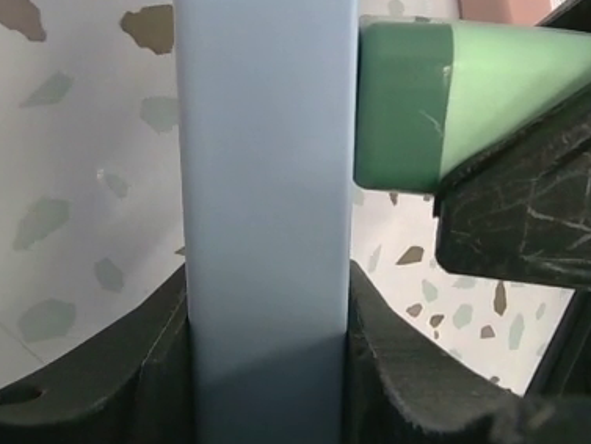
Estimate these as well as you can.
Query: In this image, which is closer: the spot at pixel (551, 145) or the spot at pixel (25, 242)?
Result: Looking at the spot at pixel (551, 145) and the spot at pixel (25, 242), the camera sits closer to the spot at pixel (551, 145).
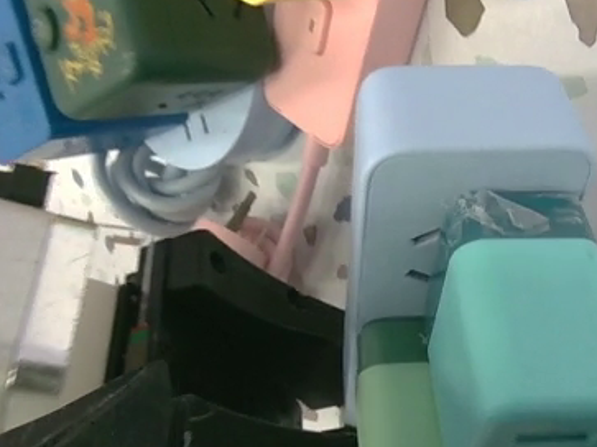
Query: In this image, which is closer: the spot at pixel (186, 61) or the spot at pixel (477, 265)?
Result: Looking at the spot at pixel (186, 61) and the spot at pixel (477, 265), the camera sits closer to the spot at pixel (477, 265).
